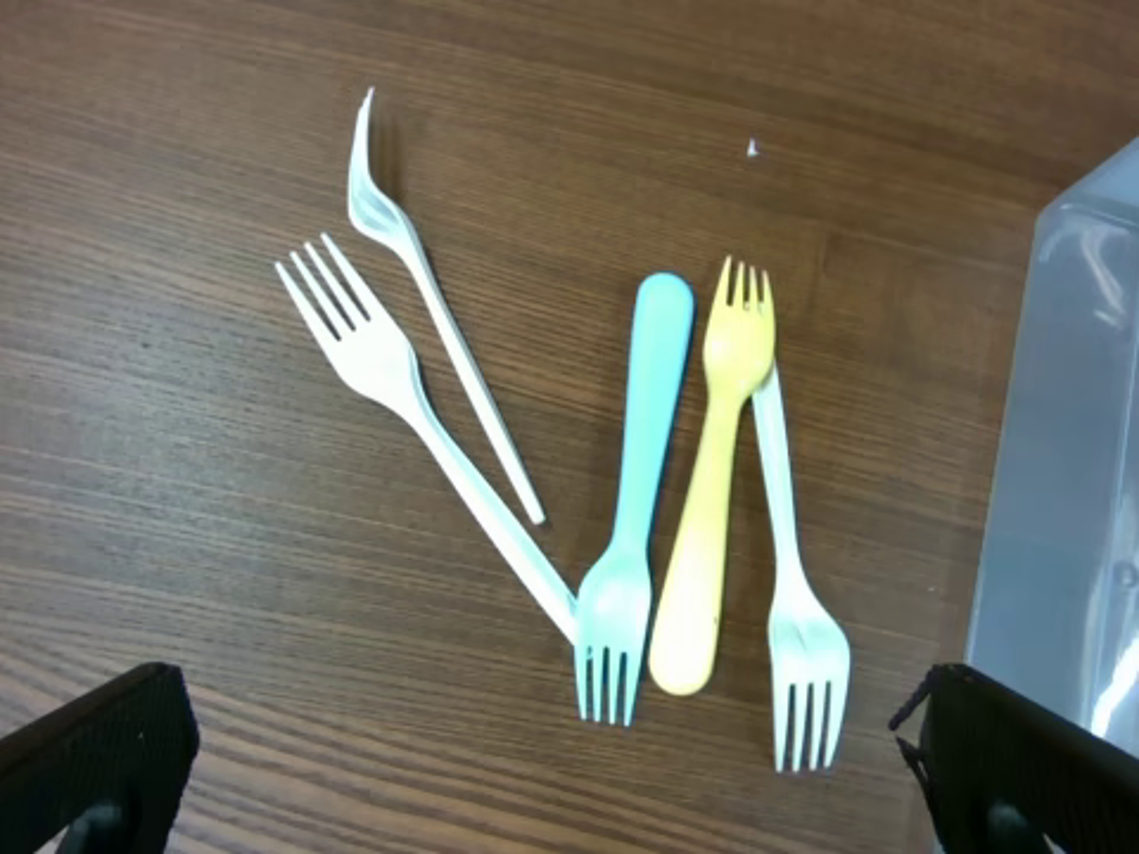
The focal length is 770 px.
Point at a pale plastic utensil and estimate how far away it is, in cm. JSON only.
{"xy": [615, 584], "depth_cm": 26.1}
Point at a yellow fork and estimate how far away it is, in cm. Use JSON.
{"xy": [741, 321], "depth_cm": 28.3}
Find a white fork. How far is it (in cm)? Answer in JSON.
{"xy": [810, 648], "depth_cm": 26.1}
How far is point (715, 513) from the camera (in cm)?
27.1
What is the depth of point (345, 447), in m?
0.27
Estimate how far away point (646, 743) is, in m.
0.26
